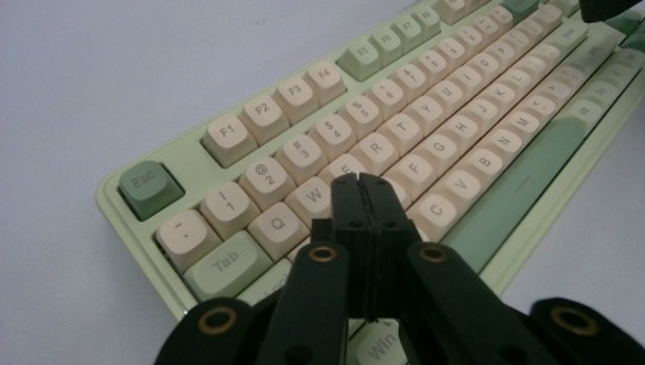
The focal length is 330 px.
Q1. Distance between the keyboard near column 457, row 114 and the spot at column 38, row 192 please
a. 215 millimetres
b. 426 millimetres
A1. a

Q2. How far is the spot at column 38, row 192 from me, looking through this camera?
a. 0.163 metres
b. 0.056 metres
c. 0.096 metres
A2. a

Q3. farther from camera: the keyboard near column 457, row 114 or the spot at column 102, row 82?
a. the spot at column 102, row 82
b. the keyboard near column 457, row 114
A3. a

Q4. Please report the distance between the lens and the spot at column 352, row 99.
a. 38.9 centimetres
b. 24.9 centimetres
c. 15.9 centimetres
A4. c

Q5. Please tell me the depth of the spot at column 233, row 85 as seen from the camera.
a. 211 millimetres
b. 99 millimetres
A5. a

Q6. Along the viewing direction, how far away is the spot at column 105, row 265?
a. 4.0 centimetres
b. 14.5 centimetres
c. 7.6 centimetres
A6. b

